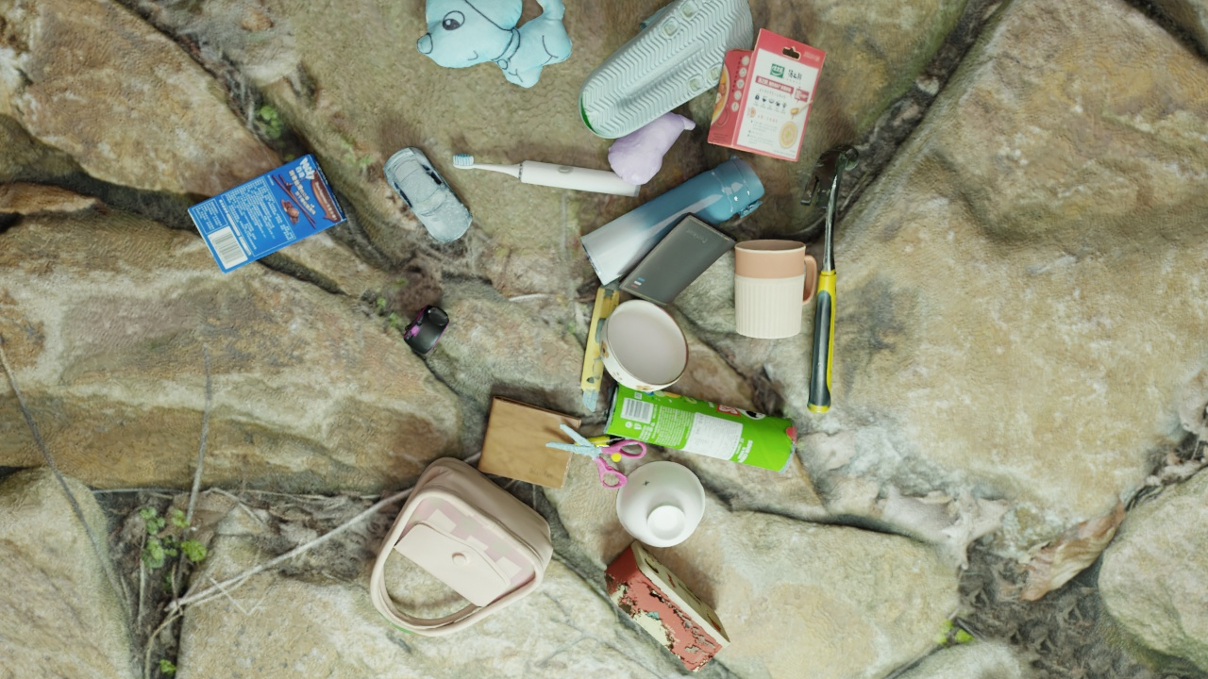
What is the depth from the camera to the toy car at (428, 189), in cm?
101.2
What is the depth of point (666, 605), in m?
1.09
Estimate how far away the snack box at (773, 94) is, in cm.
97.9
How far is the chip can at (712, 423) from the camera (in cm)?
108.0
